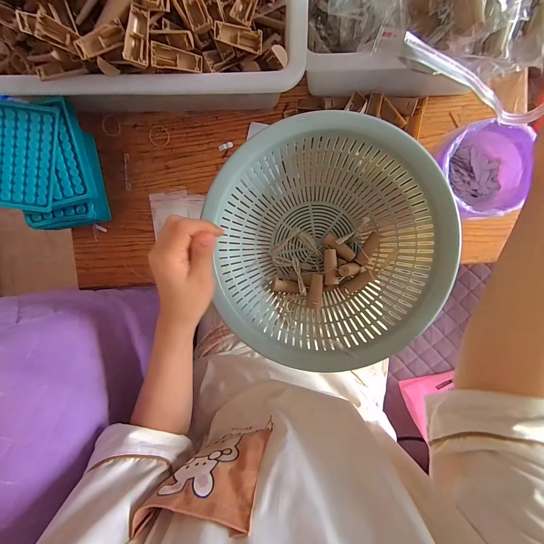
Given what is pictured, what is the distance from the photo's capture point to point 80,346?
0.297 m

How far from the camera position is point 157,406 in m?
0.299

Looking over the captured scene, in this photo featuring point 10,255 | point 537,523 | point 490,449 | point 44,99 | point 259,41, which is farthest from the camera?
point 10,255

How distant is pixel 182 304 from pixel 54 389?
6.26 inches

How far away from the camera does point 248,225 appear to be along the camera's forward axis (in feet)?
1.287

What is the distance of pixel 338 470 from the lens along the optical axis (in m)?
0.251

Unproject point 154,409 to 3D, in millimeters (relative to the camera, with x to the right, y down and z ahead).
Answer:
(-129, 151, 300)

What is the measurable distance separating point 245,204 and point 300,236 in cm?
9.5

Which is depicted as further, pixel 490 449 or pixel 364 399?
pixel 364 399

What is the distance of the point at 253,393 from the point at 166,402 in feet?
0.379

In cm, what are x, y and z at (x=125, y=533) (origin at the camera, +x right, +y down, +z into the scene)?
(-11.6, 20.8, 21.7)

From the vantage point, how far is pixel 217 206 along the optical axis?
314 millimetres

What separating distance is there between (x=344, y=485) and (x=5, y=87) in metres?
0.515

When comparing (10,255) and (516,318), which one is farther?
(10,255)

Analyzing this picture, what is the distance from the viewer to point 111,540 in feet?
0.676

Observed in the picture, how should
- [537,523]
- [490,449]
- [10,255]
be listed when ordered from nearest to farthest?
1. [537,523]
2. [490,449]
3. [10,255]

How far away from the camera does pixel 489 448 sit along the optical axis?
22.4 cm

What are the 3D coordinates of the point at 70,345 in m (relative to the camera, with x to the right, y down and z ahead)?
(-0.211, 0.077, 0.286)

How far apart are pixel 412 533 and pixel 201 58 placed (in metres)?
0.460

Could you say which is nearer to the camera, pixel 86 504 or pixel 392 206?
pixel 86 504

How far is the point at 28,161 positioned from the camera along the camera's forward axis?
34.9cm

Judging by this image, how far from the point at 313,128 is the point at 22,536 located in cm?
48.3

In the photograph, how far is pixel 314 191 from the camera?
1.317ft
